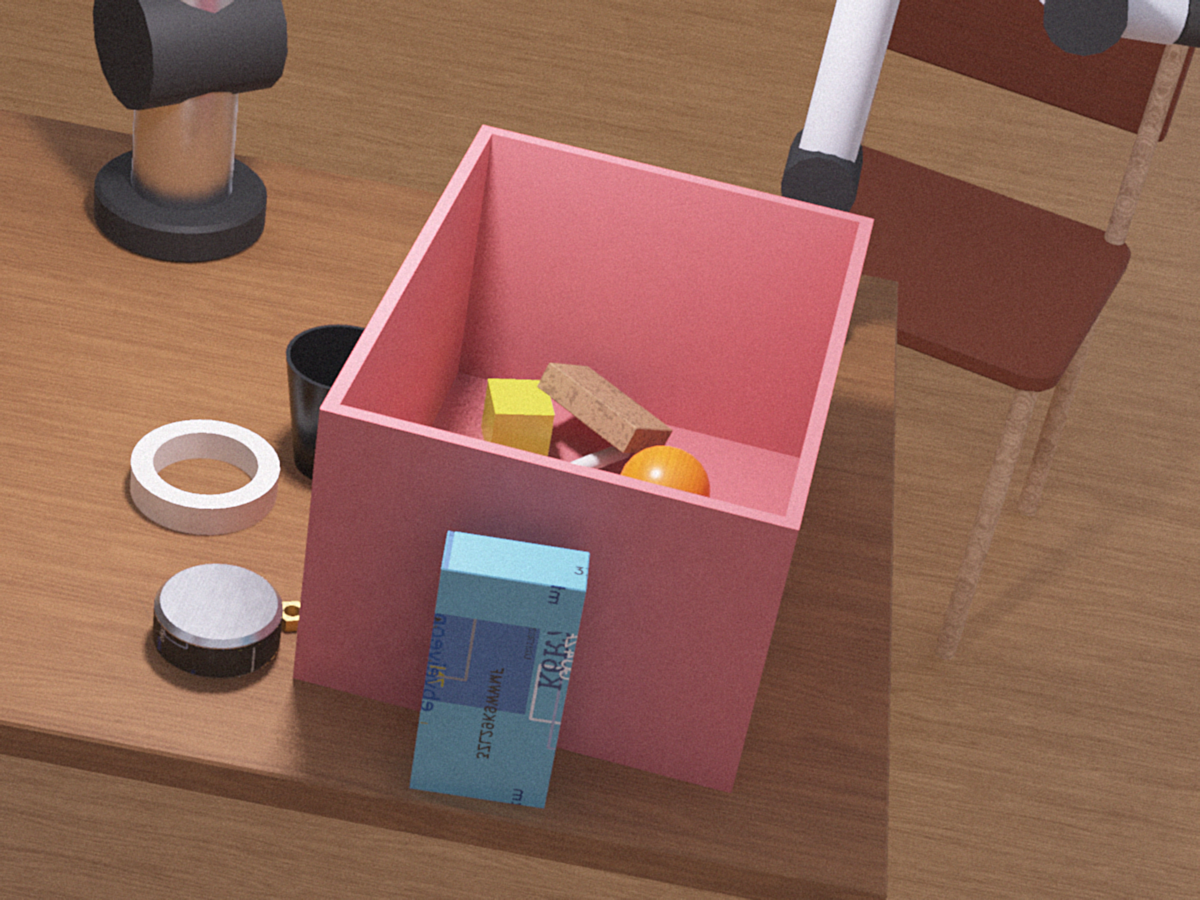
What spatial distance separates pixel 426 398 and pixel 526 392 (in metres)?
0.08

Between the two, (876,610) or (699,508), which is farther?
(876,610)

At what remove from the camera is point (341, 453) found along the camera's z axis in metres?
1.44

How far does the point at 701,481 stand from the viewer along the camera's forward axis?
168.6 centimetres

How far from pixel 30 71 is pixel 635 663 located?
2802mm

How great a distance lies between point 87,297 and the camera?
1.87 m

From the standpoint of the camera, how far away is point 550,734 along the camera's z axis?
4.747 feet

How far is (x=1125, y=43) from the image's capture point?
9.759 ft

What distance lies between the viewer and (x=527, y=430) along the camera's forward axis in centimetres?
176.0

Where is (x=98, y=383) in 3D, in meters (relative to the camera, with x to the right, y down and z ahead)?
(-0.383, -0.051, 1.781)

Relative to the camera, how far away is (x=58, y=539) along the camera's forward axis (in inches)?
63.99

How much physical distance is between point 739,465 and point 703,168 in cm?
230.6

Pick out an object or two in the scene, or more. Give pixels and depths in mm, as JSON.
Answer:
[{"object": "block", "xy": [517, 415], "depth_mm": 1750}, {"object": "can", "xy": [217, 621], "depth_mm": 1528}]

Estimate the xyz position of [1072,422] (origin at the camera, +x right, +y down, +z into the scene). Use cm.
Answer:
(72.8, -4.2, 358.8)

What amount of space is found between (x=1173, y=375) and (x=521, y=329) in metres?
2.16

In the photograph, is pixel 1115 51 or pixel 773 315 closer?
pixel 773 315

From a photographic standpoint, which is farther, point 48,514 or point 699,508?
point 48,514

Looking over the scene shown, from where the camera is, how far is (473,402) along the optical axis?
6.009 feet
